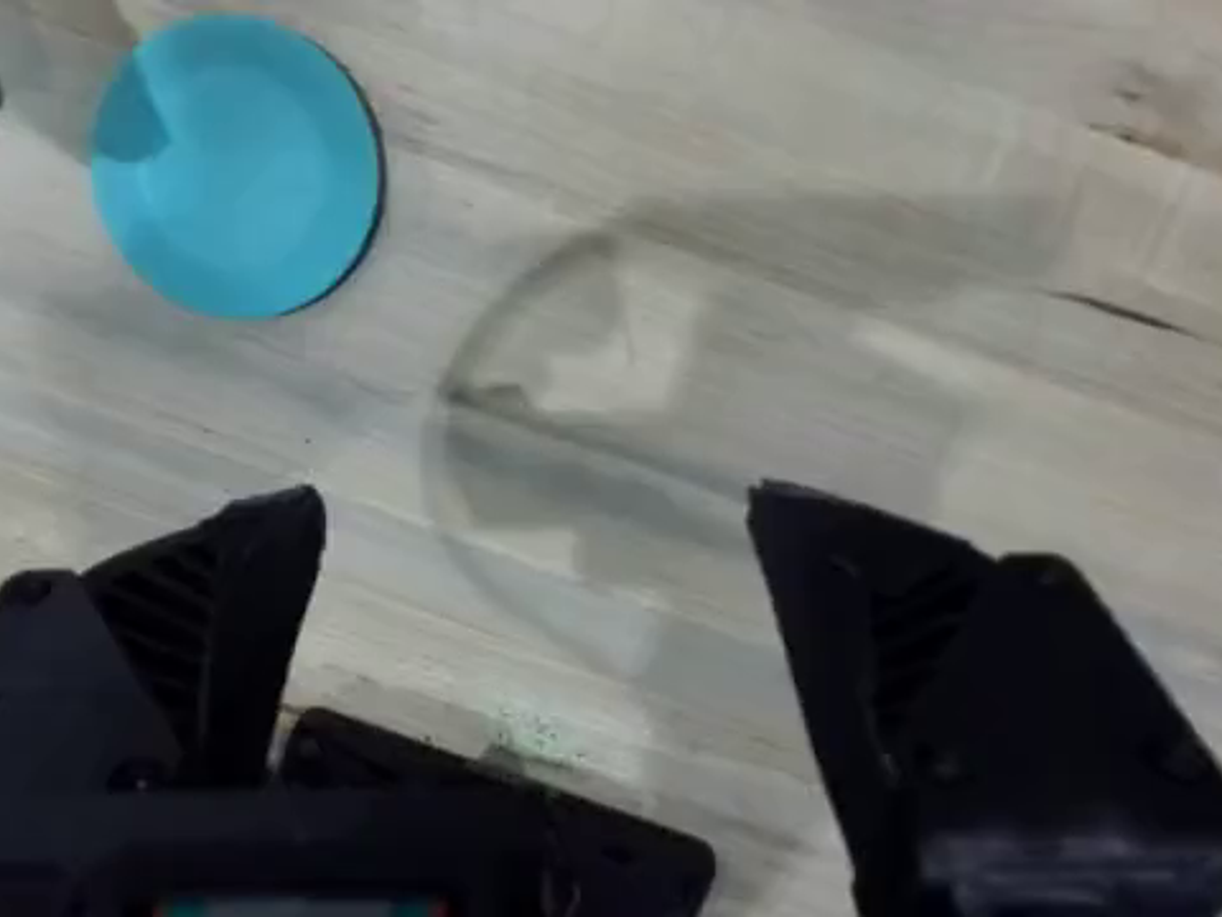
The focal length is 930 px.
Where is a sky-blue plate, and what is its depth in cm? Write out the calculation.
Position in the image: (232, 156)
Edge pixels: (92, 166), (380, 166)
Apparent span = 380 − 92 = 288 px
True span ≈ 11.5 cm
Depth = focal length × true span / apparent span = 930 × 11.5 / 288 = 37.1 cm
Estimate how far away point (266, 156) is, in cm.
36.5
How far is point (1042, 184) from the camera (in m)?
0.353
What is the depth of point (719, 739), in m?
0.412
